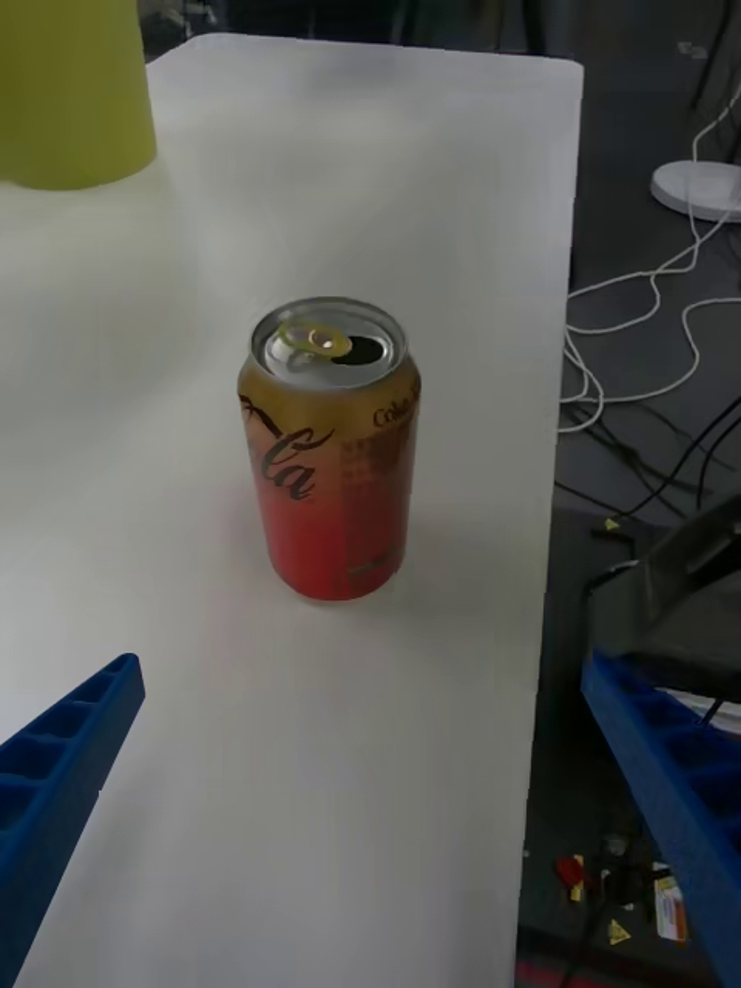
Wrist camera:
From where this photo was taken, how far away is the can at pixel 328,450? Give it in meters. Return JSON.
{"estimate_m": 0.202}
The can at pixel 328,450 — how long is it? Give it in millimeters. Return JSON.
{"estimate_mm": 130}
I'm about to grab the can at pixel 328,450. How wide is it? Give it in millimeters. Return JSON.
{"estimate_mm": 62}
